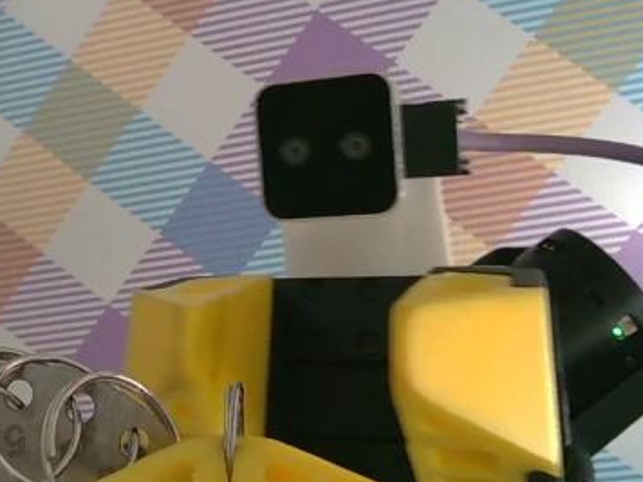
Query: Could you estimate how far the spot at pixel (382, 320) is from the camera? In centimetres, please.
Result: 20.0 cm
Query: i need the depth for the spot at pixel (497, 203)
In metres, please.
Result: 0.675 m
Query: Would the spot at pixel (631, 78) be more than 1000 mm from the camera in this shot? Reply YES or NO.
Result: NO
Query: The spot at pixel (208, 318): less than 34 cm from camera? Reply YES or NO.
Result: YES
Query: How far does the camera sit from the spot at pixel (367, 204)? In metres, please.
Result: 0.212 m
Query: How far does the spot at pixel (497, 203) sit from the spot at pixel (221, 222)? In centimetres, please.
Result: 25.7 cm
